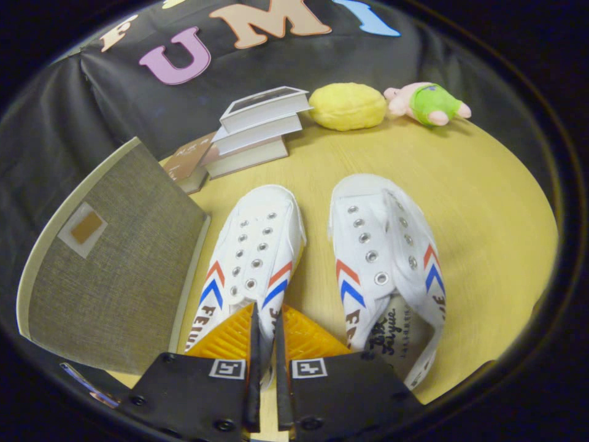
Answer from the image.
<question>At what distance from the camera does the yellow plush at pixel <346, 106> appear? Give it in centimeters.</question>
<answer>31.3</answer>
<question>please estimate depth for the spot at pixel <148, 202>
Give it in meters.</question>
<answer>0.175</answer>
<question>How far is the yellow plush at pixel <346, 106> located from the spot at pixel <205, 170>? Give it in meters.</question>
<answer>0.327</answer>
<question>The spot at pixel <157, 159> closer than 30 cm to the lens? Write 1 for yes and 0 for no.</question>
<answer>0</answer>
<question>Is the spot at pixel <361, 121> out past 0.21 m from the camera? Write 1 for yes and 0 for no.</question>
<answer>1</answer>
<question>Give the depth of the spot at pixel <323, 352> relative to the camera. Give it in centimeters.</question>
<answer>7.9</answer>
